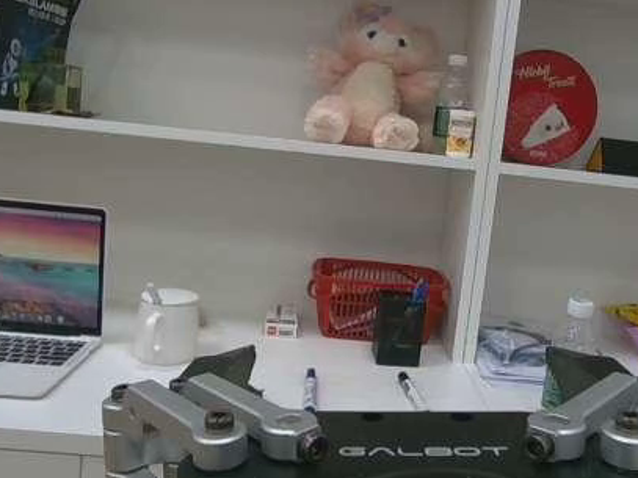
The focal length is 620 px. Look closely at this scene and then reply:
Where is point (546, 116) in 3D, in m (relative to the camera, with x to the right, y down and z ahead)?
(0.433, -0.234, 1.131)

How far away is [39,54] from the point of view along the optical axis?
1144 millimetres

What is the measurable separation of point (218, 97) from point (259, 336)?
476 millimetres

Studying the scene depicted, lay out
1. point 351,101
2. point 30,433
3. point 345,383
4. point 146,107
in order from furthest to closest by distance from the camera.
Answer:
point 146,107
point 351,101
point 345,383
point 30,433

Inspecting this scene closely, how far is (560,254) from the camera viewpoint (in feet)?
4.113

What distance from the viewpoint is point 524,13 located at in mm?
1172

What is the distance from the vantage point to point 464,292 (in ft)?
3.366

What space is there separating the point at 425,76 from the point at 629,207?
1.744 feet

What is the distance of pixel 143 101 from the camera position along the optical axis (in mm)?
1231

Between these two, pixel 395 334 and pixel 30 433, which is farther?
pixel 395 334

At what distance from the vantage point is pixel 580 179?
99.4 cm

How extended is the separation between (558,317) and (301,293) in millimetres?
543

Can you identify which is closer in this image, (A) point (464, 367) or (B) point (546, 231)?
(A) point (464, 367)

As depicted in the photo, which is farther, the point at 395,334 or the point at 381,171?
the point at 381,171

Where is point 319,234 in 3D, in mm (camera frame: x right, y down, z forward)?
(2, -10, 1262)

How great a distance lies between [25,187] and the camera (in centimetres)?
126.4

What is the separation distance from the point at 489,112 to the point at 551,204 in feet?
1.169

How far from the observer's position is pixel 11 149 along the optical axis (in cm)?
125.5

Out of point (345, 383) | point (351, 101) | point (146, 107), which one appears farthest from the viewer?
point (146, 107)

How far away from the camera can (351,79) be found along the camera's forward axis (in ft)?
3.606

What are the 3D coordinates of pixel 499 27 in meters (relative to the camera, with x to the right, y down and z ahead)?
(0.290, -0.341, 0.955)

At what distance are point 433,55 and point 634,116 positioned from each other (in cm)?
44.4

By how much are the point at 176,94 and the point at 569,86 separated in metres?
0.764
